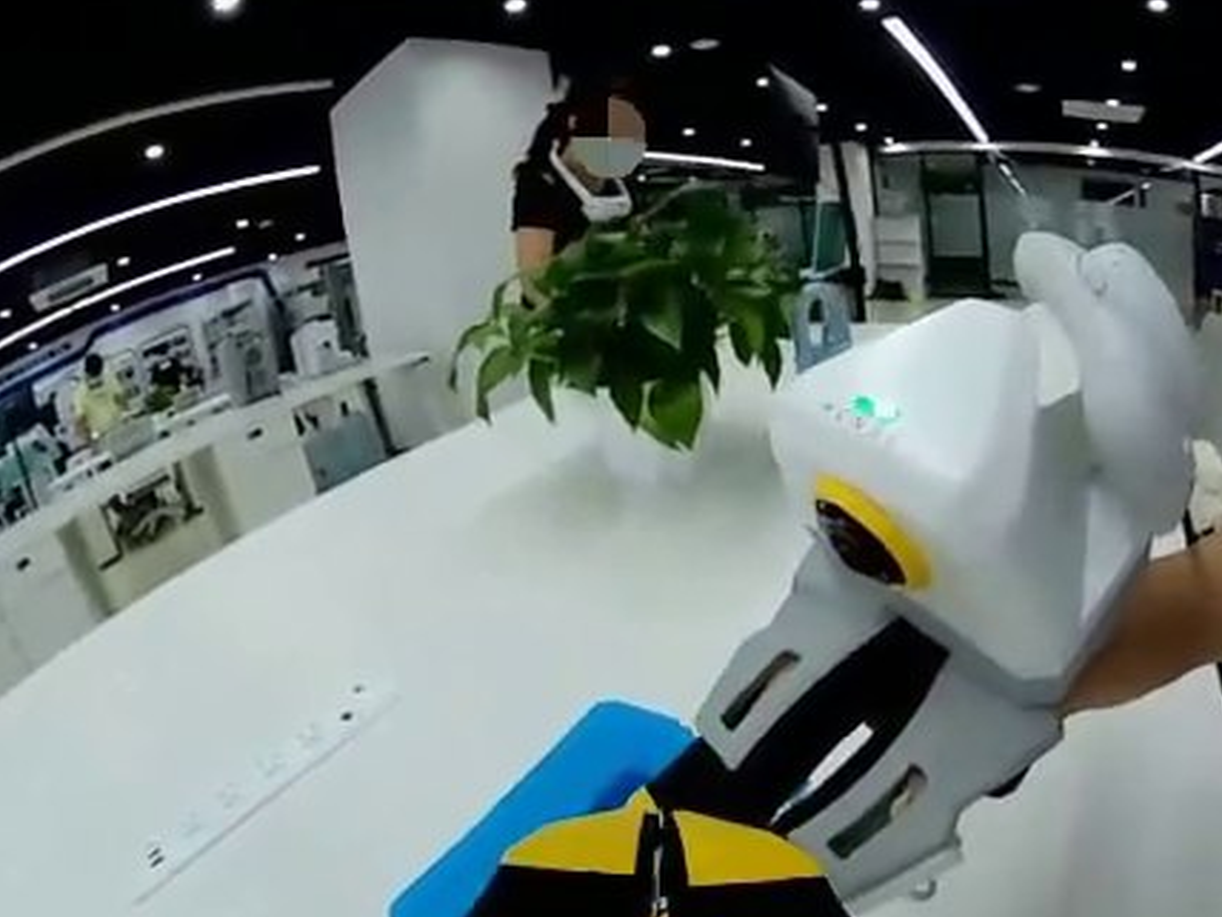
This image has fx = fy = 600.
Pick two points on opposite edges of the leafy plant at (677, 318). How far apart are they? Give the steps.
Real size ≈ 32.8 cm
Endpoints: (536, 399), (779, 260)
Apparent size = sqrt((779 - 536)^2 + (399 - 260)^2) = 280 px
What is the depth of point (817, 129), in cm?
188.9
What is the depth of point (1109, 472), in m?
0.082
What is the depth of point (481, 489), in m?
0.790
